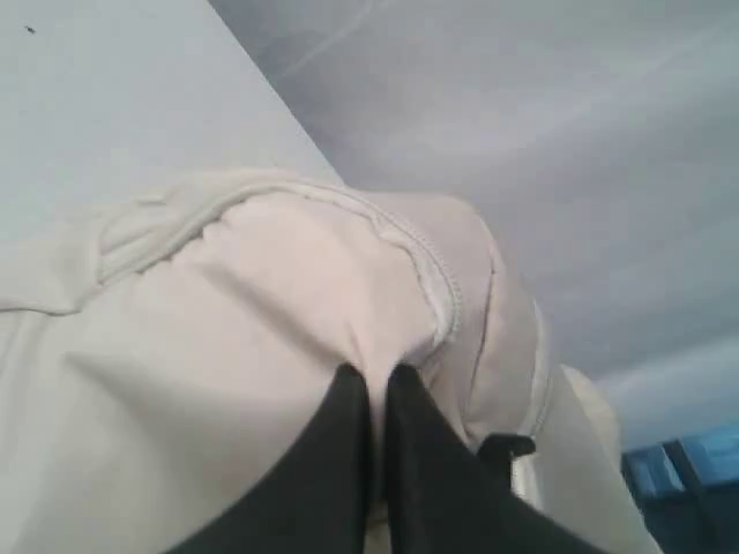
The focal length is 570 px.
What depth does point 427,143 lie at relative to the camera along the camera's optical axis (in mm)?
633

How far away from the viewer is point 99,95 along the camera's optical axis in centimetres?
36.8

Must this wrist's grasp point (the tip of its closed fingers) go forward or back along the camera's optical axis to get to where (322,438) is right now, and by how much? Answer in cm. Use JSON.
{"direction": "back", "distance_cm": 3.4}

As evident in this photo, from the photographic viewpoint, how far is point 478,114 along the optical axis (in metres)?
0.603

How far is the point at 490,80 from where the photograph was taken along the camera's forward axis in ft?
1.895

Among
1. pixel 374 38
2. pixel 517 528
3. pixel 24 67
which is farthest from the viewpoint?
pixel 374 38

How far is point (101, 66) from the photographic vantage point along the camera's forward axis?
1.246 ft

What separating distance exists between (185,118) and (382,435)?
1.213ft

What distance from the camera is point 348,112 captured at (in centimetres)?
62.1

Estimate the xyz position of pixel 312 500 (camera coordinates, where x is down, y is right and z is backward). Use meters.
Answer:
(0.030, -0.007, -0.070)

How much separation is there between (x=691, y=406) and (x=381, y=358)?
89.9 cm

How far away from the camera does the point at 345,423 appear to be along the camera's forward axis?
9.0 cm

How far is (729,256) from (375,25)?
1.620 ft

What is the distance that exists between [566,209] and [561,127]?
10.9 centimetres

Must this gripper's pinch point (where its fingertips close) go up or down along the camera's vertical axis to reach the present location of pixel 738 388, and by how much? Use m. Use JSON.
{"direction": "down", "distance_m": 0.162}

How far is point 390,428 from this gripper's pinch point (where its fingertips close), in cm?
2.5

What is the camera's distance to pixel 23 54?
0.327 meters

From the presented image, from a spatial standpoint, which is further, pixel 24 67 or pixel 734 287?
pixel 734 287

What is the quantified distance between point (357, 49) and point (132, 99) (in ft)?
0.850

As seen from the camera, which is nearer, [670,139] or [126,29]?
[126,29]

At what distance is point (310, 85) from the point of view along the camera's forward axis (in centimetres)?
60.7

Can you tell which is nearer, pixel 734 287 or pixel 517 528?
pixel 517 528

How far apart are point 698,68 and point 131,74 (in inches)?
19.87

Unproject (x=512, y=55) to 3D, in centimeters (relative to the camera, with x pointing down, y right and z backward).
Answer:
(-19.1, 14.1, -55.9)

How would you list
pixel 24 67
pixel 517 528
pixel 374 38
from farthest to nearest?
pixel 374 38 > pixel 24 67 > pixel 517 528

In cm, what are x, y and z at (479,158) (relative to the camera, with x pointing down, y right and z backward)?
(-10.4, 12.6, -63.8)

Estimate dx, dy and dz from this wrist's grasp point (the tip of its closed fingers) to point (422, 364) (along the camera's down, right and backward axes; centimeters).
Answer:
(-0.6, 1.1, -1.0)
